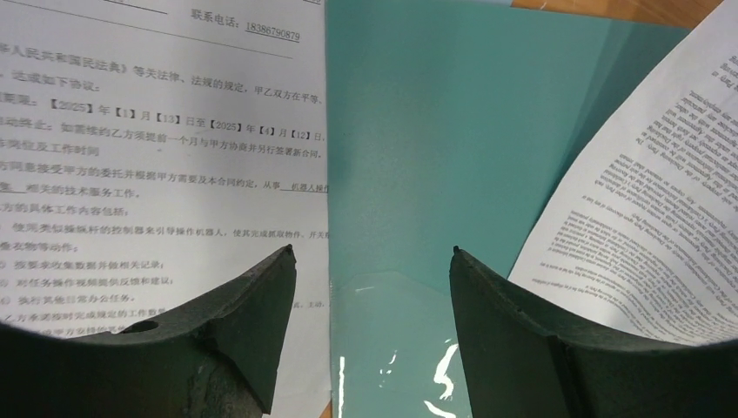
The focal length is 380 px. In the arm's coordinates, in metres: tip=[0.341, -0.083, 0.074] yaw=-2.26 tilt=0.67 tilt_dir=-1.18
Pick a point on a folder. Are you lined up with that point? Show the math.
Folder: at (419, 131)
Going straight down, the gripper lands at: (333, 211)
Offset right in the image ≈ 0.048 m
Offset up in the image ≈ 0.042 m
Image right, in the arm's axes = (cos(yaw), sin(yaw)) = (cos(-2.26), sin(-2.26)) = (-0.636, -0.772)
Image up, in the arm's axes = (-sin(yaw), cos(yaw)) = (0.772, -0.636)
Move = offset right * image right + offset up * image up = 0.048 * (-0.636, -0.772) + 0.042 * (0.772, -0.636) = (0.002, -0.064) m
Goal = tip + move = (0.341, -0.083) + (0.002, -0.064) = (0.343, -0.147) m
Length of the move = sqrt(0.002^2 + (-0.064)^2) = 0.064 m
Lined up (within 0.02 m)? 0.064 >= 0.02, so no
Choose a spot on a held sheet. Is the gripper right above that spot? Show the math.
Held sheet: at (645, 200)
Going straight down, the gripper lands at: (333, 211)
Offset right in the image ≈ 0.210 m
Offset up in the image ≈ -0.005 m (measured parallel to the ground, though from here the point appears above the landing spot)
Image right, in the arm's axes = (cos(yaw), sin(yaw)) = (cos(-2.26), sin(-2.26)) = (-0.636, -0.772)
Image up, in the arm's axes = (-sin(yaw), cos(yaw)) = (0.772, -0.636)
Move = offset right * image right + offset up * image up = 0.210 * (-0.636, -0.772) + (-0.005) * (0.772, -0.636) = (-0.137, -0.159) m
Goal = tip + move = (0.341, -0.083) + (-0.137, -0.159) = (0.204, -0.242) m
Length of the move = sqrt((-0.137)^2 + (-0.159)^2) = 0.210 m
Lined up (within 0.02 m)? 0.210 >= 0.02, so no
